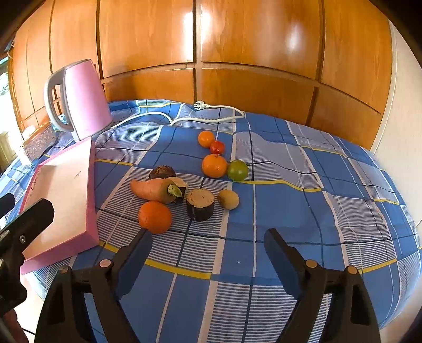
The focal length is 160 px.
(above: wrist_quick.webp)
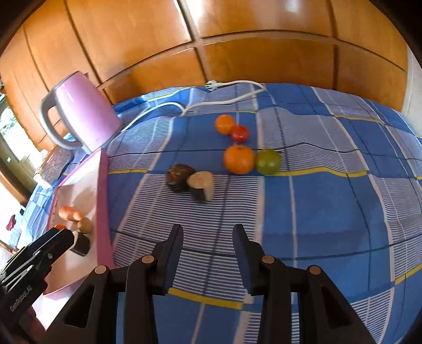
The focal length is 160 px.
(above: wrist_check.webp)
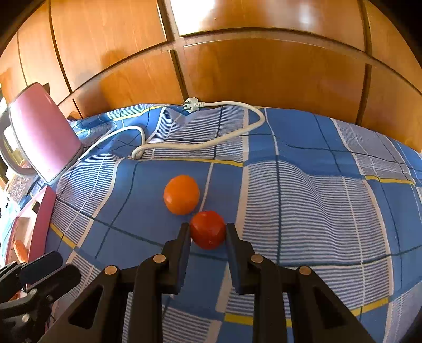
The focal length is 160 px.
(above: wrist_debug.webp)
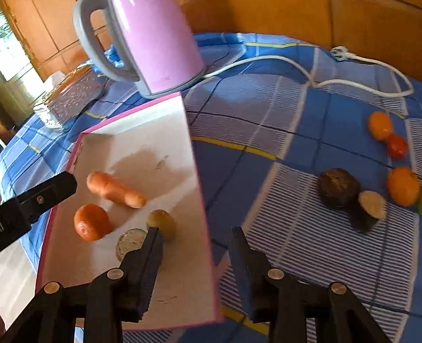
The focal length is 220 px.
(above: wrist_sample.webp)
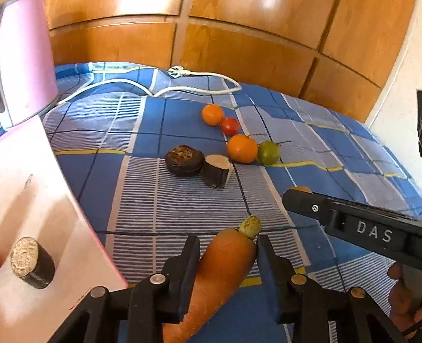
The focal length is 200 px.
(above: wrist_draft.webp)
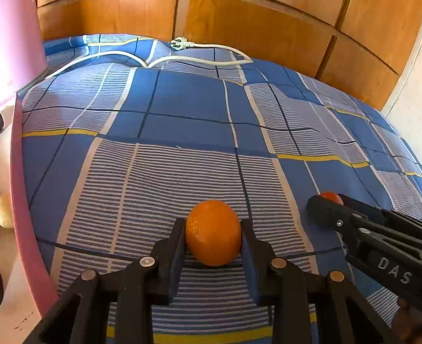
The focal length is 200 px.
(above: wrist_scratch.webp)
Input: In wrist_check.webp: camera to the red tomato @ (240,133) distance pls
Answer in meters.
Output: approx. 0.235 m
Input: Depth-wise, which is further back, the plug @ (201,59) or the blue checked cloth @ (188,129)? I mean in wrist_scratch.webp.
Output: the plug
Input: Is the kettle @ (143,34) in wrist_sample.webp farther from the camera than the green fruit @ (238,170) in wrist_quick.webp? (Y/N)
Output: Y
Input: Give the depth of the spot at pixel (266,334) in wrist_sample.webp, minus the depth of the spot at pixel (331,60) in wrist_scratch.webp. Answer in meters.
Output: -0.279 m
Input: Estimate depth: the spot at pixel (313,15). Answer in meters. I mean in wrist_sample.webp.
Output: approx. 0.310 m
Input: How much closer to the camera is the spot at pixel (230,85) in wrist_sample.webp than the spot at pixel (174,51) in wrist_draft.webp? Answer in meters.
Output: 0.109 m
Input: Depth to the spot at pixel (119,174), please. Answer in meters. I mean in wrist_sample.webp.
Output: approx. 0.263 m
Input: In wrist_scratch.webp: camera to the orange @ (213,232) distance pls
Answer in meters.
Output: approx. 0.100 m
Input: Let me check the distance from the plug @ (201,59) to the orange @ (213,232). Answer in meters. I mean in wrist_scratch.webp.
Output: approx. 0.241 m
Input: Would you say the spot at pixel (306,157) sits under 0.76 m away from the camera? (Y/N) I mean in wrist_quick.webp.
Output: Y
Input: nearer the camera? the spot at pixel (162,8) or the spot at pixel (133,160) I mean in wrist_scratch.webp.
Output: the spot at pixel (133,160)
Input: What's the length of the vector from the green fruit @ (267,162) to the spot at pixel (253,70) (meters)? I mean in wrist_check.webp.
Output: approx. 0.329 m
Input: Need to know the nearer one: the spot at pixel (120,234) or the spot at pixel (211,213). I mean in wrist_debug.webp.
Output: the spot at pixel (211,213)
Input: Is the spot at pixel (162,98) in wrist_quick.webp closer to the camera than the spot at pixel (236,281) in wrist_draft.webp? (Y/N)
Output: N
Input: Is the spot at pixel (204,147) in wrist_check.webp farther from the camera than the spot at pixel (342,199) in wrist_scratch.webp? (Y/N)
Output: Y
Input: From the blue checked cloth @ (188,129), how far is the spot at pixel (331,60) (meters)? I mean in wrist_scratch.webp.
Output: approx. 0.485 m
